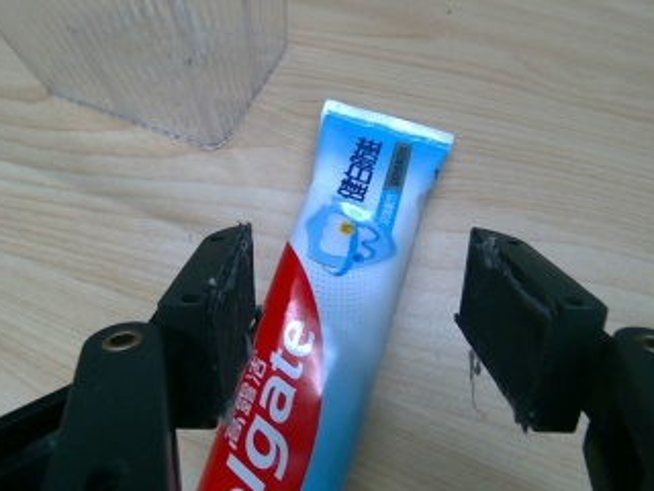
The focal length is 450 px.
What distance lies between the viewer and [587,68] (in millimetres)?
227

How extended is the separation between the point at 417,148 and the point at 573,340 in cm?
13.1

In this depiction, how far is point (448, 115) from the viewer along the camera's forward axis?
212mm

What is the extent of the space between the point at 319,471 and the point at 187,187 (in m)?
0.128

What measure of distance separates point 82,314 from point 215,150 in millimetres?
88

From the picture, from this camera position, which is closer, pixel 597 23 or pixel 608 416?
pixel 608 416

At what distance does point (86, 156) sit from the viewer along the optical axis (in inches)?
7.87

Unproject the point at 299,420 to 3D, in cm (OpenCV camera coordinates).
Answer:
(-0.8, 4.8, 12.3)

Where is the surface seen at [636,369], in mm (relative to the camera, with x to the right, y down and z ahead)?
(43, 17, 62)

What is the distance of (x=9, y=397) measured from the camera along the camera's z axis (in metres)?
0.154

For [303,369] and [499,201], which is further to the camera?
[499,201]

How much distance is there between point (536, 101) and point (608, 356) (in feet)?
0.593

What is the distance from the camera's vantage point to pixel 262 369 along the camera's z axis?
0.426ft

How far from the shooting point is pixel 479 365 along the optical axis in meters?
0.160

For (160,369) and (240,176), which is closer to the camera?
(160,369)

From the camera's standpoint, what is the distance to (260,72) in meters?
0.206

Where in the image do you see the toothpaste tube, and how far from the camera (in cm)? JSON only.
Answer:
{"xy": [340, 297], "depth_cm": 14.4}

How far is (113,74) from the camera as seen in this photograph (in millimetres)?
176
